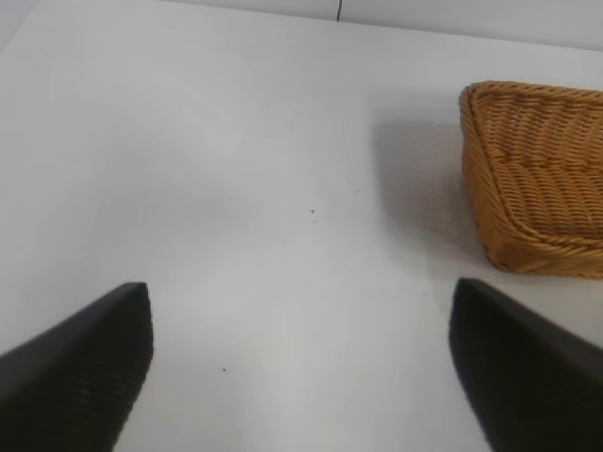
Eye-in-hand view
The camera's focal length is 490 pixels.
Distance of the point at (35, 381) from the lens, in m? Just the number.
0.075
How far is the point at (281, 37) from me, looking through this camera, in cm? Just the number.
64.3
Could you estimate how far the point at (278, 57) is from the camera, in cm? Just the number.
61.5
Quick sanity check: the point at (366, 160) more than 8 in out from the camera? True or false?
True.
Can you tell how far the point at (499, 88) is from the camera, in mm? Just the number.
470
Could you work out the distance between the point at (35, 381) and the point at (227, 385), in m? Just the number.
0.311
